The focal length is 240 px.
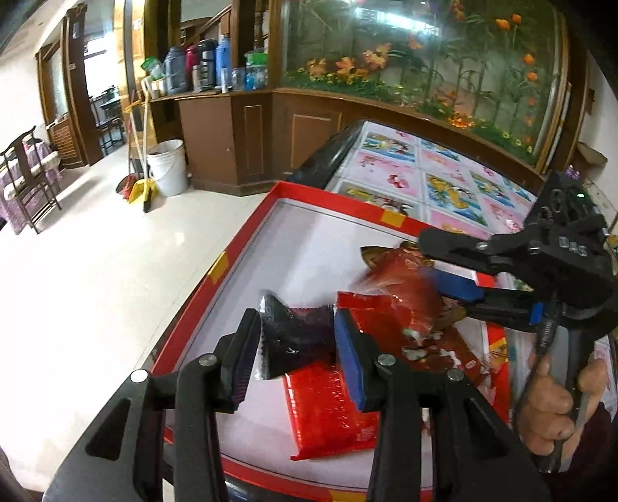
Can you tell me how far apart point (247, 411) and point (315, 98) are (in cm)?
139.9

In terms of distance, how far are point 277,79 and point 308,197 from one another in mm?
1320

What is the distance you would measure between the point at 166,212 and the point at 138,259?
0.434 metres

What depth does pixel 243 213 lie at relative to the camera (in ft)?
4.928

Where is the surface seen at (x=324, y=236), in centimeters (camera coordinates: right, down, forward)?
(2.8, -1.7, 24.3)

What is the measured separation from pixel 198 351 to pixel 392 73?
1462mm

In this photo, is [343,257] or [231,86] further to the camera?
[231,86]

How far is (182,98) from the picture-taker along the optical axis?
1.158 m

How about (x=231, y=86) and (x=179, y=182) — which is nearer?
(x=231, y=86)

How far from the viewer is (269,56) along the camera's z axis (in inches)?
39.75

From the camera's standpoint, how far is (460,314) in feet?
0.513

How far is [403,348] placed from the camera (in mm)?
130

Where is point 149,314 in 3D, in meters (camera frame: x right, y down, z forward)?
(-0.716, 0.297, 0.964)

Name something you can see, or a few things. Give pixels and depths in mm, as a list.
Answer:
- red-rimmed white tray (239,247): 203 mm
- fruit-print cloth (444,185): 389 mm
- dark purple snack packet (295,340): 116 mm
- white bucket (168,166): 1445 mm
- blurred red packet (405,293): 146 mm

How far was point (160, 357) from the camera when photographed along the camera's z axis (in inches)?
4.68

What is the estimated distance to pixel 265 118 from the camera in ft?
4.198

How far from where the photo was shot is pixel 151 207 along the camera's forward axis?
1.519 m

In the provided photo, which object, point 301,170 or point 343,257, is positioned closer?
point 343,257
